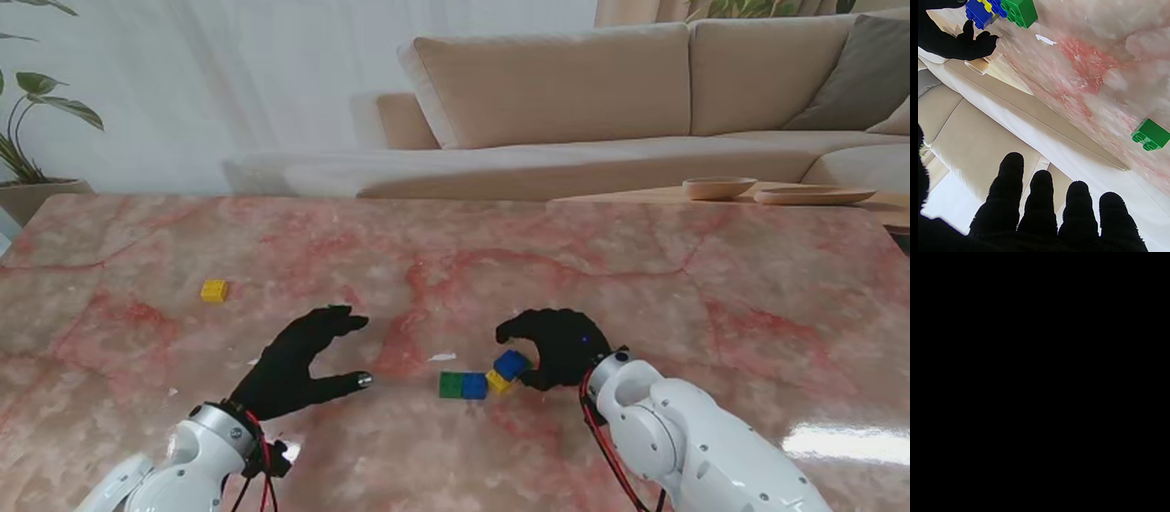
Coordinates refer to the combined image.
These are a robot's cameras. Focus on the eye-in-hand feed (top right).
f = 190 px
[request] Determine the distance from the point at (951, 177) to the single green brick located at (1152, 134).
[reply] 55.2 cm
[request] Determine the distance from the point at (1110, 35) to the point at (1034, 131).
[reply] 42.4 cm
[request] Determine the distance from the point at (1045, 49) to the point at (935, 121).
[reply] 54.3 cm
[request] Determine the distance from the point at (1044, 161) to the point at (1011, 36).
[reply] 34.5 cm
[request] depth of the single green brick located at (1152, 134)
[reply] 23.1 cm
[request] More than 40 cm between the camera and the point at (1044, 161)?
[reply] yes
